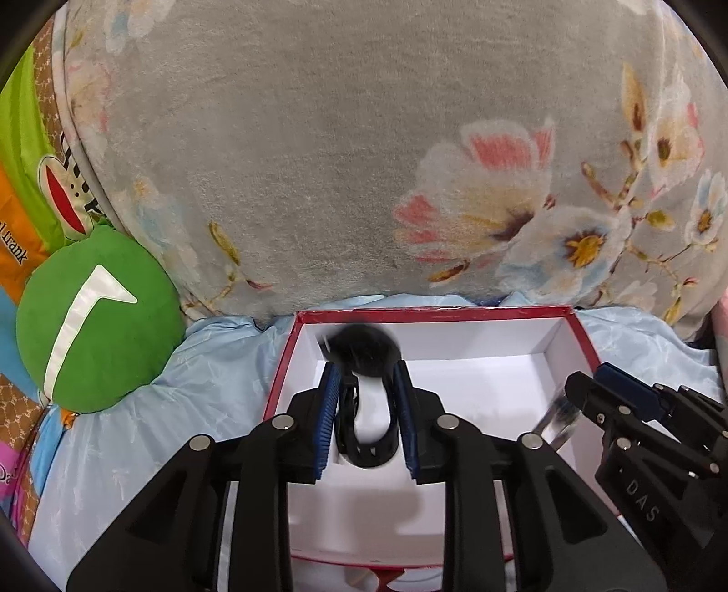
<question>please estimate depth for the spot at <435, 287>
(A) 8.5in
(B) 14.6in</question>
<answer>B</answer>
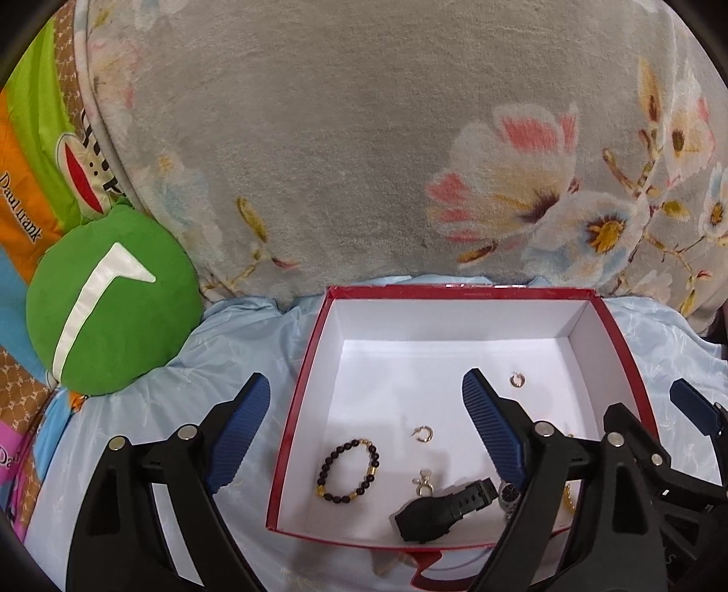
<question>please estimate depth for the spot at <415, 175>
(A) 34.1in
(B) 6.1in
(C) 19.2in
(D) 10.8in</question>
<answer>D</answer>
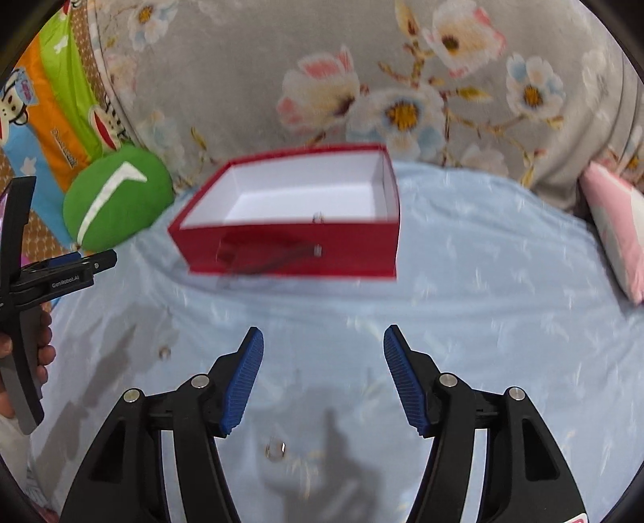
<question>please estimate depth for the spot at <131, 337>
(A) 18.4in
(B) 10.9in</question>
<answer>B</answer>
